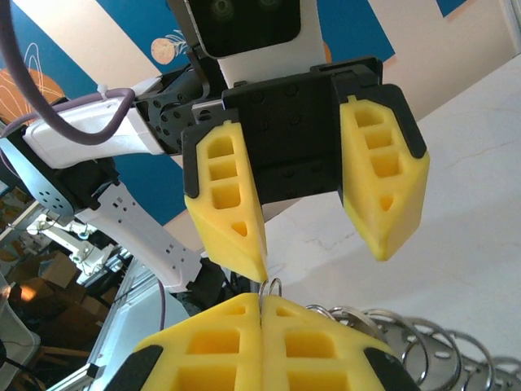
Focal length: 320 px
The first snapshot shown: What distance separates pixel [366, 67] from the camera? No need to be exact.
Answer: The depth is 149 mm.
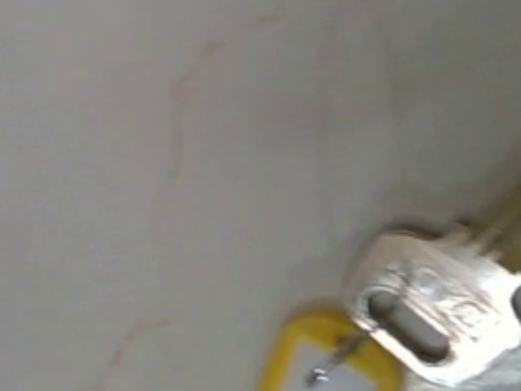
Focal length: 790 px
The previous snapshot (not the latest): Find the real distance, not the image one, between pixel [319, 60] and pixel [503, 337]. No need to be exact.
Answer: About 350 mm apart.
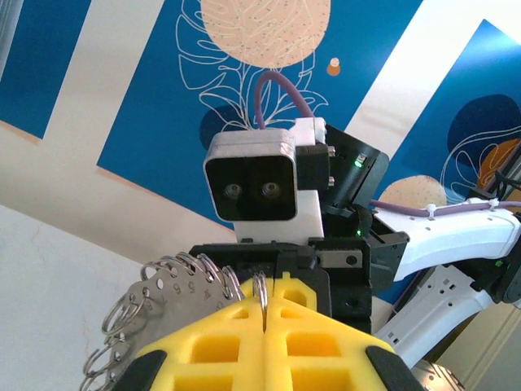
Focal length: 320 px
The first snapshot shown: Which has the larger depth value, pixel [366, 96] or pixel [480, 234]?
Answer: Pixel [480, 234] lies farther out.
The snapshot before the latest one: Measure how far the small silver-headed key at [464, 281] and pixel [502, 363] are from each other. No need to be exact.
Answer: My estimate is 15 mm.
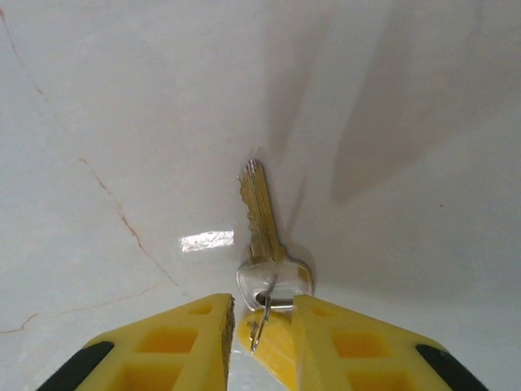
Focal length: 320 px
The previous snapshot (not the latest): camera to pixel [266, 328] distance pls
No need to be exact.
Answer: Pixel [266, 328] sits about 73 mm away.
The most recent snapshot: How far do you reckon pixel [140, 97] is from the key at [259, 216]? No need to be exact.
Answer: Around 50 mm, point to point.
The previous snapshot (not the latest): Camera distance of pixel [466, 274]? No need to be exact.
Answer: It's roughly 413 mm from the lens.
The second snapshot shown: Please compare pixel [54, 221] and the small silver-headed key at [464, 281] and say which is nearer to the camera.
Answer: Pretty sure it's the small silver-headed key at [464, 281].
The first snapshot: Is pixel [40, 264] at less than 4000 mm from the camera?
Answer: yep
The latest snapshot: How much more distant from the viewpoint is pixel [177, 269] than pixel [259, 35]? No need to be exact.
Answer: Pixel [177, 269] sits 34 mm further back.
